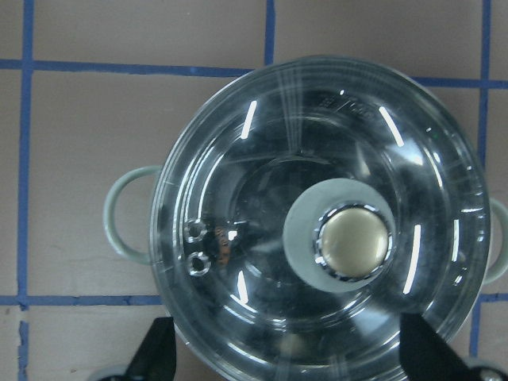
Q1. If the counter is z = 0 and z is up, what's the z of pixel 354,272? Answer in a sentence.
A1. Its height is 19.2 cm.

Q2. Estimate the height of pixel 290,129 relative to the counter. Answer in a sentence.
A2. Its height is 7.4 cm.

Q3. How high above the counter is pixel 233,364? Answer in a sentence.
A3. Its height is 13.1 cm.

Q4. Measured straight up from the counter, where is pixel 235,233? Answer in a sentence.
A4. Its height is 5.8 cm.

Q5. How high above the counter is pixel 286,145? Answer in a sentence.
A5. It's 5.6 cm up.

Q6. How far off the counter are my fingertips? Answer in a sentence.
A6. The tips are 22.8 cm up.

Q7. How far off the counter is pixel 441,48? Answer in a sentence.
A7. It's 0.0 cm up.

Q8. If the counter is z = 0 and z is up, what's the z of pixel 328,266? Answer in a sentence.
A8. It's 19.0 cm up.

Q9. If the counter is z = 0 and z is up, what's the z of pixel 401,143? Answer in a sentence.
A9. Its height is 9.8 cm.

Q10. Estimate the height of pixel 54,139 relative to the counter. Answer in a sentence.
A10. It's 0.0 cm up.

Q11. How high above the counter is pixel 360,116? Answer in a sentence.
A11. Its height is 9.3 cm.

